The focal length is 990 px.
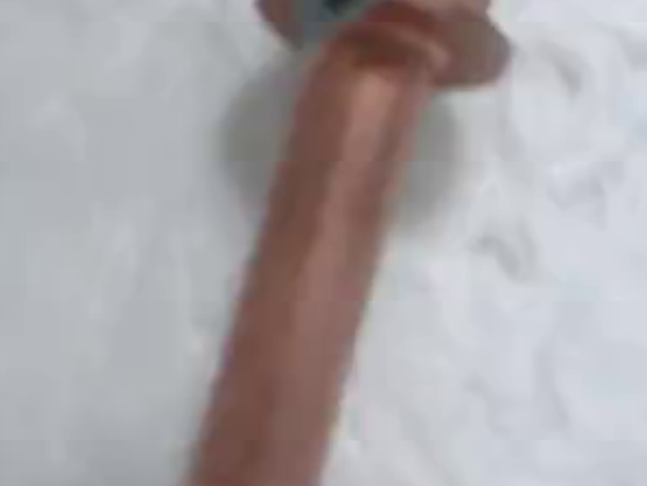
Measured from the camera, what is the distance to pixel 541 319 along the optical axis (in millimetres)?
174

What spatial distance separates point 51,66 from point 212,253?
0.136 feet

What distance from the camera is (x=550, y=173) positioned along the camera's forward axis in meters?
0.17

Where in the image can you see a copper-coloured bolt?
[301, 341]

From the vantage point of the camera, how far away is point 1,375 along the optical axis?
0.569ft

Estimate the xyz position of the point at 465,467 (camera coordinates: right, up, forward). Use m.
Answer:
(0.025, -0.040, 0.181)

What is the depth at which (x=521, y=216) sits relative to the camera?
170 millimetres

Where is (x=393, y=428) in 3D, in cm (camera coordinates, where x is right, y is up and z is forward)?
(1.2, -3.3, 17.8)

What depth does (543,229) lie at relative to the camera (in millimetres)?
170

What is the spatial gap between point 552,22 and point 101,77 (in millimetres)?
74

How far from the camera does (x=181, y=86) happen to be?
16.3 cm

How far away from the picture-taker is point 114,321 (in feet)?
0.56

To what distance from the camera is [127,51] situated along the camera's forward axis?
161 millimetres

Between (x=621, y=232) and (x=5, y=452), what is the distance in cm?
11.5
